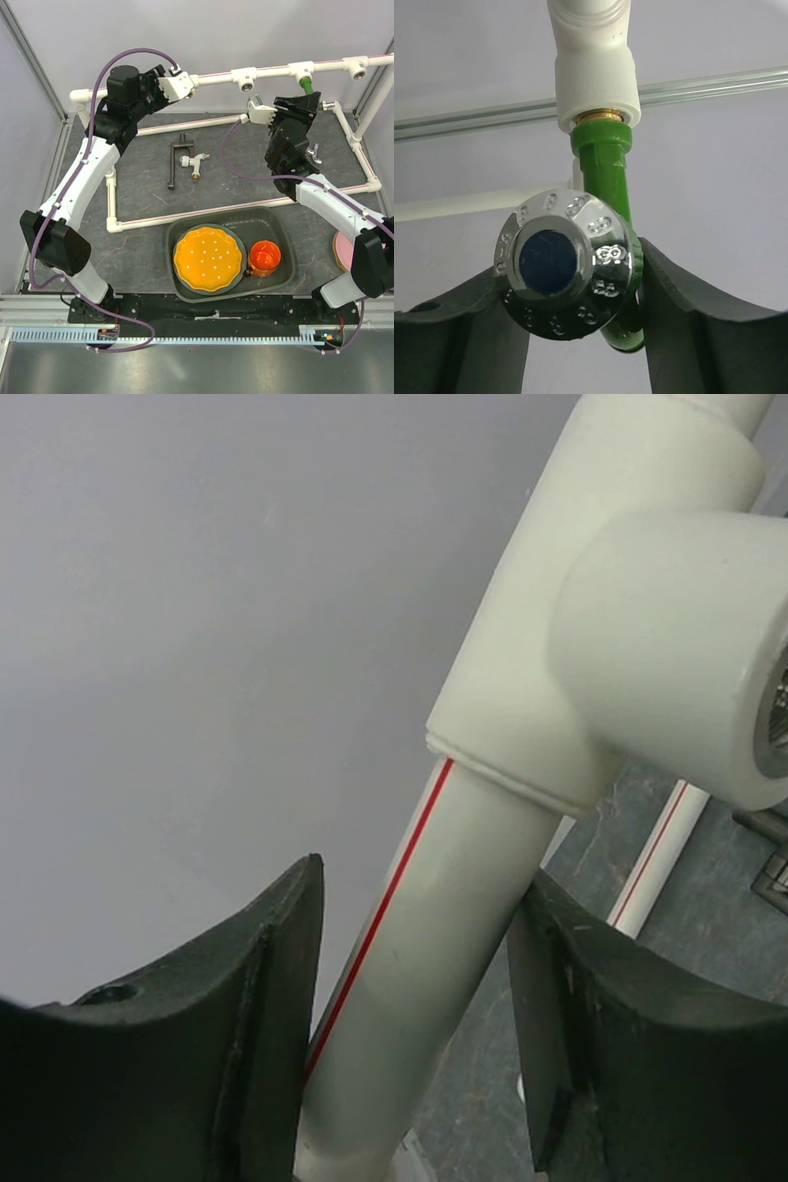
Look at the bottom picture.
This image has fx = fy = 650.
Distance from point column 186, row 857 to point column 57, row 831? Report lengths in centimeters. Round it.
8 centimeters.
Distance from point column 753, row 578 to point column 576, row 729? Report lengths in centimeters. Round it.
3 centimeters.
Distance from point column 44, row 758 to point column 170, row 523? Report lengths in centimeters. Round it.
15 centimeters.
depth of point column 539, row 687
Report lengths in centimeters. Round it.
10 centimeters.
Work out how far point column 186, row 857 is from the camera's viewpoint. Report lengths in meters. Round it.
0.46 meters.
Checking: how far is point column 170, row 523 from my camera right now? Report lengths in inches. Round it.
14 inches.
